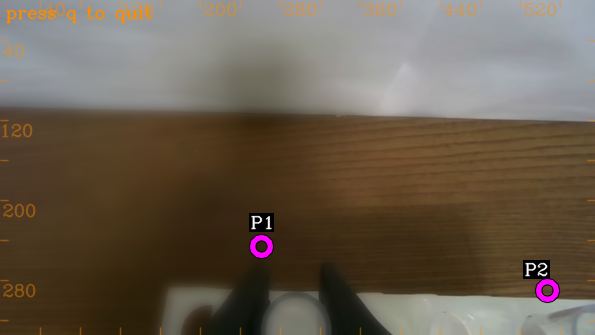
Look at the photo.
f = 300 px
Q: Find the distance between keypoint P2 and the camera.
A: 20.4 cm
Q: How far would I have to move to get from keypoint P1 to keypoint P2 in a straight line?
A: 19.7 cm
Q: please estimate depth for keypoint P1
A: 20.8 cm
